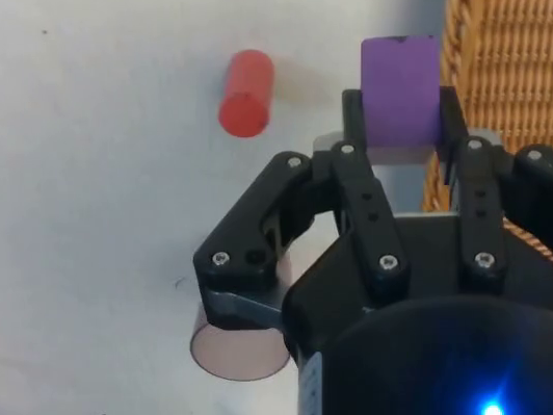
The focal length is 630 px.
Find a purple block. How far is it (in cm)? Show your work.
Pixel: (400, 66)
Opposite edges: (399, 37), (401, 146)
Apparent size = sqrt((401 - 399)^2 + (146 - 37)^2) = 109 px
True size: about 3.6 cm
Depth = focal length * true size / apparent size = 630 * 3.6 / 109 = 20.8 cm
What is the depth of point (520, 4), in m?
0.369
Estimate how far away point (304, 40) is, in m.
0.397
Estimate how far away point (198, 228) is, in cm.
49.4
